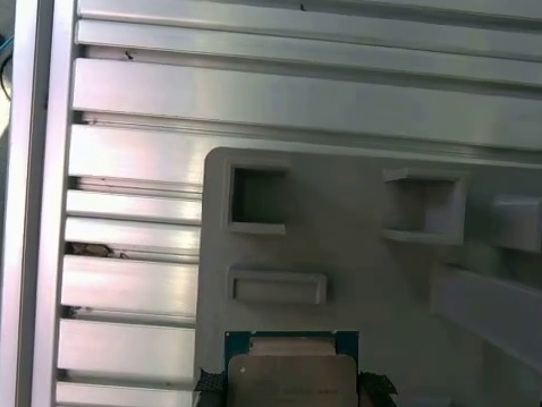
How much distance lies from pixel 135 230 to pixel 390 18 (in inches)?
7.97

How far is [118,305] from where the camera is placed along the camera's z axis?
0.271 meters

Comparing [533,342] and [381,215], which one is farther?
[381,215]

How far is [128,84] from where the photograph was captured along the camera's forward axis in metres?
0.270

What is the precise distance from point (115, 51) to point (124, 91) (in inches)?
0.99

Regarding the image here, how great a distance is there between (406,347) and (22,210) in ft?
0.811

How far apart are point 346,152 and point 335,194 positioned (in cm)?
2.8

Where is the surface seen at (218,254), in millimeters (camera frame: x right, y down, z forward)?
(-31, 30, 265)

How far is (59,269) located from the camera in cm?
26.9

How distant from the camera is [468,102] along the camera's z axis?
0.913ft

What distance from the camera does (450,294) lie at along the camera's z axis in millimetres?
248

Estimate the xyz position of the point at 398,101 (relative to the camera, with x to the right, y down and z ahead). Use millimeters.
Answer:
(78, -62, 277)

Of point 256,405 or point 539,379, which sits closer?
point 256,405

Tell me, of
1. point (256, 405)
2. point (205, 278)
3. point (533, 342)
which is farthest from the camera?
point (205, 278)

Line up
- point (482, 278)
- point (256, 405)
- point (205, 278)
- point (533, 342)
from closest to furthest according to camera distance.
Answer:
point (256, 405), point (533, 342), point (482, 278), point (205, 278)

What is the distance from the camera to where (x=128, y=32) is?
270 millimetres

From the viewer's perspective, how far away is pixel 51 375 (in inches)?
10.59

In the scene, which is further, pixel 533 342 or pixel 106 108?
pixel 106 108

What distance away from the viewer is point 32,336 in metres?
0.269

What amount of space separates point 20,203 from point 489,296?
0.262 meters

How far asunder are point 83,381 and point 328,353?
0.193 m

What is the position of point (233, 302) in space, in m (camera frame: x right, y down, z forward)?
(-0.022, 0.058, 0.263)

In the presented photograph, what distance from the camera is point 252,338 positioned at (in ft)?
0.492
